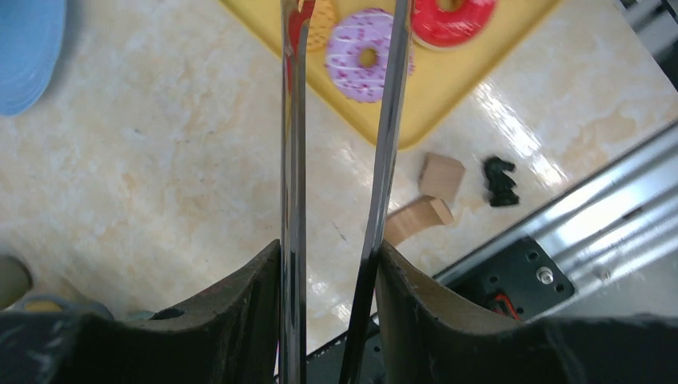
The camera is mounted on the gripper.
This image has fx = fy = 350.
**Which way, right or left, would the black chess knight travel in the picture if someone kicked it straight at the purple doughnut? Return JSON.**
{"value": "left"}

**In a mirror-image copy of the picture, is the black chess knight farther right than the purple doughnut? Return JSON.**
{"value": "no"}

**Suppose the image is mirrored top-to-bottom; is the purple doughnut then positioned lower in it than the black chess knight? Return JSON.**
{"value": "yes"}

